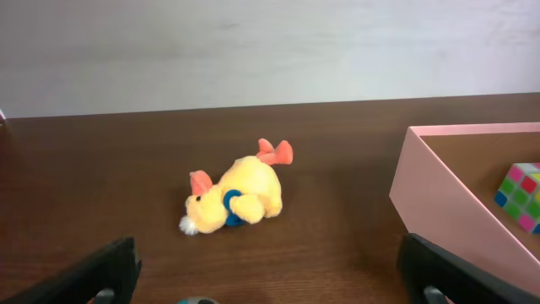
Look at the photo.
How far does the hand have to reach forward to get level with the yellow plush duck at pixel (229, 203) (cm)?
17.2 cm

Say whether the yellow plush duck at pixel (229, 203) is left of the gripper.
yep

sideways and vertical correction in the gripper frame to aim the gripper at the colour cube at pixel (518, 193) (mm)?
284 mm right, then 107 mm down

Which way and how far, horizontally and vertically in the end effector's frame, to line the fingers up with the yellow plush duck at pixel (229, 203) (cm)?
4.5 cm left, then 10.8 cm down

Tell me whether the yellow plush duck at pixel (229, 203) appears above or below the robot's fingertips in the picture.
above

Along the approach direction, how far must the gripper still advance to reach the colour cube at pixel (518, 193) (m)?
0.189 m

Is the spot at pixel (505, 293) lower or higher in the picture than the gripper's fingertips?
lower

